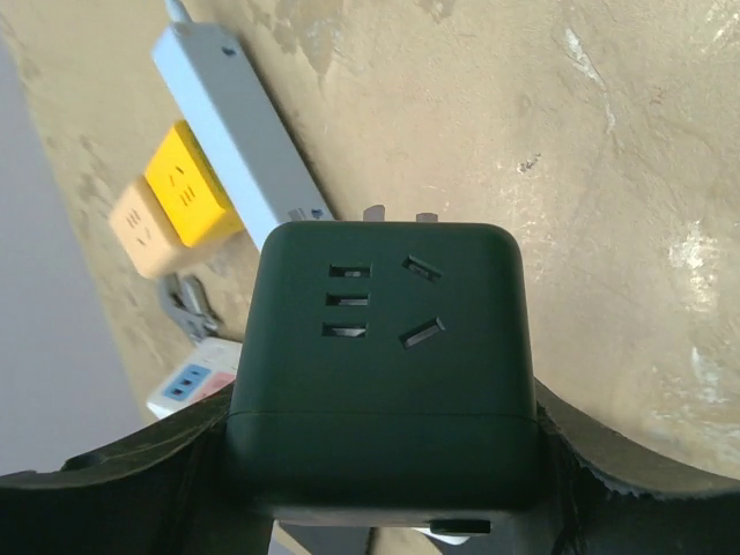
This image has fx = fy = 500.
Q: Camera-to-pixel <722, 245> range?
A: Pixel <722, 245> sits 186 millimetres from the camera.
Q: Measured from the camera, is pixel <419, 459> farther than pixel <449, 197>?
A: no
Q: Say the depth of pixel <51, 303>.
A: Pixel <51, 303> appears at a camera distance of 609 millimetres.
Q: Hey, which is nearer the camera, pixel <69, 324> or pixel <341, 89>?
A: Between pixel <69, 324> and pixel <341, 89>, the one that comes first in depth is pixel <341, 89>.
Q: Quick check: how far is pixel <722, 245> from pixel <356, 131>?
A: The distance from pixel <722, 245> to pixel <356, 131> is 193 millimetres.
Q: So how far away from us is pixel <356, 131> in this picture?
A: By my estimate, pixel <356, 131> is 286 millimetres from the camera.
